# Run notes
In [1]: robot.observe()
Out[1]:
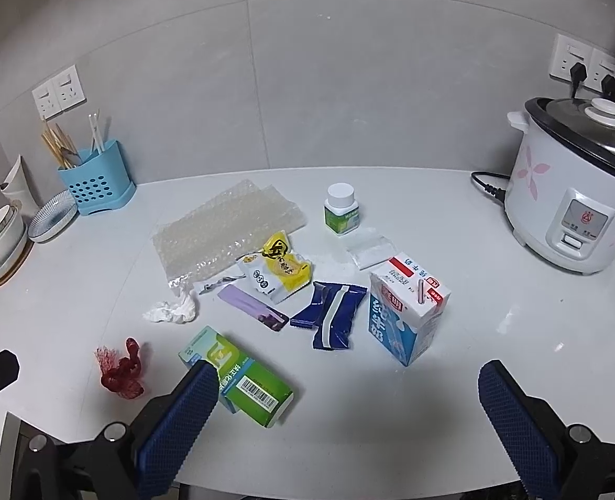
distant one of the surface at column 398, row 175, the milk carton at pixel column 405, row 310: the surface at column 398, row 175
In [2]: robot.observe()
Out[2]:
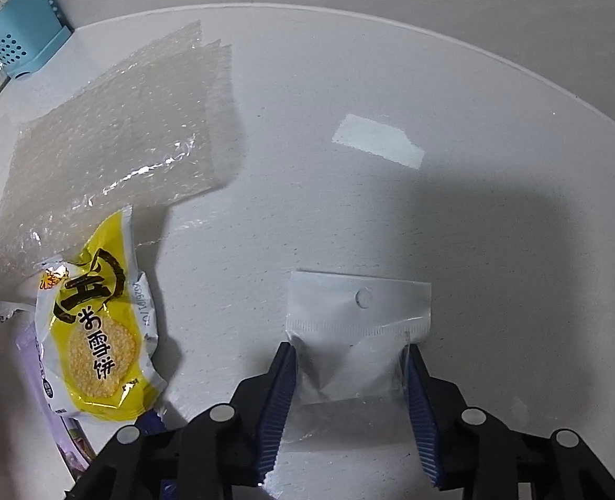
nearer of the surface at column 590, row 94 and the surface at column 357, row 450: the surface at column 357, row 450
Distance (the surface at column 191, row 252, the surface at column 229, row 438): 9.5 centimeters
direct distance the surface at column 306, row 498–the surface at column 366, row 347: 7.1 centimeters
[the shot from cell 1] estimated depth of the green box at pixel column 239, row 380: 28.8 centimeters
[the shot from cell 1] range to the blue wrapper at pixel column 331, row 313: 35.7 centimeters
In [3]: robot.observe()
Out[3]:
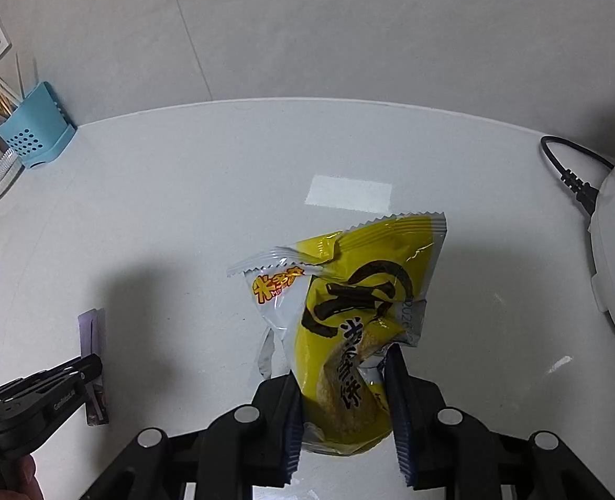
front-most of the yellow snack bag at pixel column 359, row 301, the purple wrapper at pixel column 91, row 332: the yellow snack bag
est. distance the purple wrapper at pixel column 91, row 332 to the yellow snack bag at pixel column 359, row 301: 27.0 centimeters
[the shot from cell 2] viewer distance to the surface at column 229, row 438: 7.0 centimeters
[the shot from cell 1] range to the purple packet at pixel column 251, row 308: 39.3 centimeters
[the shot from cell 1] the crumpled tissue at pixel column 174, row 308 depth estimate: 39.7 centimeters
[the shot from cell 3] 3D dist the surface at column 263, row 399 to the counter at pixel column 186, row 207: 24.7 centimeters
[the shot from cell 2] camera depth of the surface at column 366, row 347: 12.3 centimeters
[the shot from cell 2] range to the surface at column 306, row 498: 10.6 centimeters
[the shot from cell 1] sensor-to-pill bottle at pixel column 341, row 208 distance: 44.7 centimeters
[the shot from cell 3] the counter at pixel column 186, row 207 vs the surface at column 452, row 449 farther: the counter at pixel column 186, row 207
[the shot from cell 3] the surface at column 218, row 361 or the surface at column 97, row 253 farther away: the surface at column 97, row 253
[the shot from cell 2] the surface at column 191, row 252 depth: 14.6 centimeters
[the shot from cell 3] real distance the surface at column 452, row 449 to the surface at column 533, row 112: 34.9 centimeters
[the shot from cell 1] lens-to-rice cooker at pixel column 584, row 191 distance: 28.1 centimeters
